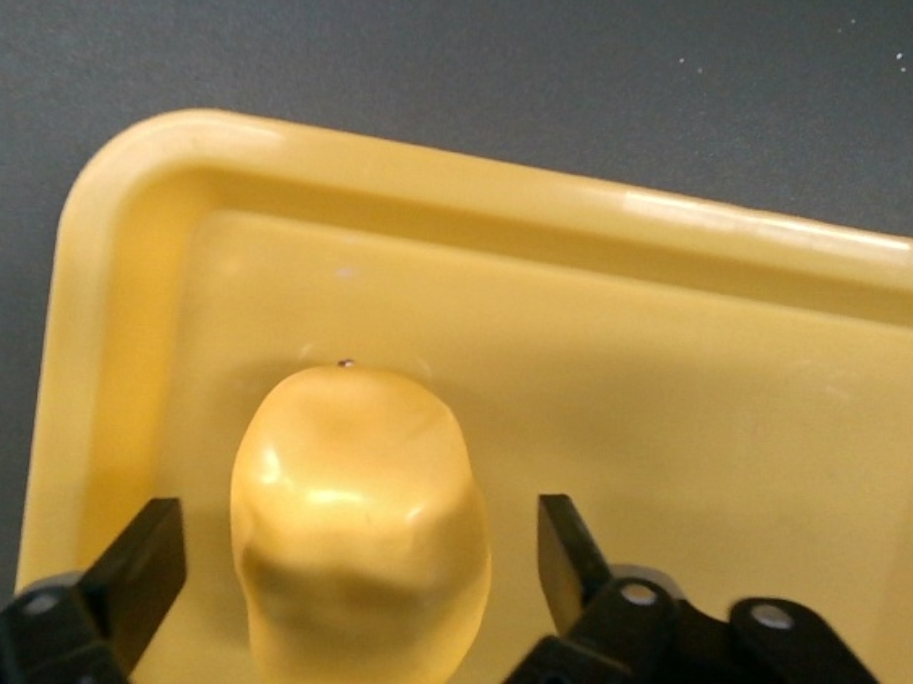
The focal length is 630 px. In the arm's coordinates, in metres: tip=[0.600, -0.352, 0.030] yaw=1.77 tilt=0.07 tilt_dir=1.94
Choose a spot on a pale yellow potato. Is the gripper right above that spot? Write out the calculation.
Pale yellow potato: pixel (360, 529)
Going straight down, the gripper lands at: (362, 539)
Error right in the picture ≈ 0.000 m
Error up in the picture ≈ 0.010 m
Picture right, in the arm's axes = (cos(yaw), sin(yaw)) = (cos(1.77), sin(1.77)) = (-0.198, 0.980)
Picture up, in the arm's axes = (-sin(yaw), cos(yaw)) = (-0.980, -0.198)
Move = error right × picture right + error up × picture up = 0.000 × (-0.198, 0.980) + 0.010 × (-0.980, -0.198) = (-0.010, -0.002) m
Target = tip + move = (0.600, -0.352) + (-0.010, -0.002) = (0.590, -0.354) m
Length of the move = √((-0.010)² + (-0.002)²) = 0.010 m
Lined up (within 0.02 m)? 0.010 < 0.02, so yes
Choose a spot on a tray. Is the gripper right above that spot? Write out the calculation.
Tray: pixel (365, 167)
Going straight down, the gripper lands at: (362, 539)
Error right in the picture ≈ 0.004 m
Error up in the picture ≈ 0.098 m
Picture right, in the arm's axes = (cos(yaw), sin(yaw)) = (cos(1.77), sin(1.77)) = (-0.198, 0.980)
Picture up, in the arm's axes = (-sin(yaw), cos(yaw)) = (-0.980, -0.198)
Move = error right × picture right + error up × picture up = 0.004 × (-0.198, 0.980) + 0.098 × (-0.980, -0.198) = (-0.097, -0.015) m
Target = tip + move = (0.600, -0.352) + (-0.097, -0.015) = (0.503, -0.367) m
Length of the move = √((-0.097)² + (-0.015)²) = 0.098 m
Lined up (within 0.02 m)? 0.098 ≥ 0.02, so no
